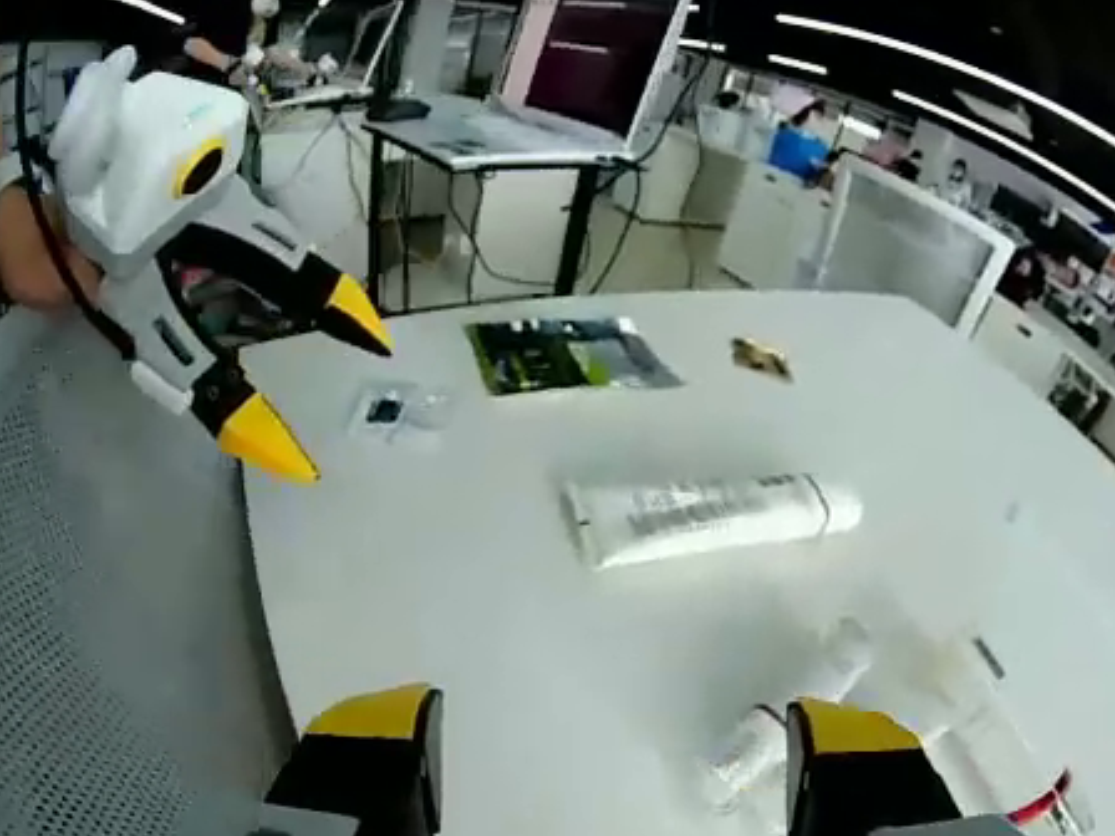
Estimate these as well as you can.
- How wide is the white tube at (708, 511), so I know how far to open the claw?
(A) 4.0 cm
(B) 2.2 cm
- A
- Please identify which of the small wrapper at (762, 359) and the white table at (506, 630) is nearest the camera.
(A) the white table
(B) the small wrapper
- A
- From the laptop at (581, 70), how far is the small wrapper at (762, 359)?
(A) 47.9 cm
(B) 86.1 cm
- A
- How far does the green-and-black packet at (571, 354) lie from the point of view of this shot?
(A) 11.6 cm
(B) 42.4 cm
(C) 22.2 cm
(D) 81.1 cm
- B
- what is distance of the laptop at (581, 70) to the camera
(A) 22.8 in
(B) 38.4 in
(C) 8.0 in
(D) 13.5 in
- A
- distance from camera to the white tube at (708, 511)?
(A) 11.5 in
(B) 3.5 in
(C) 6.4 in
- A
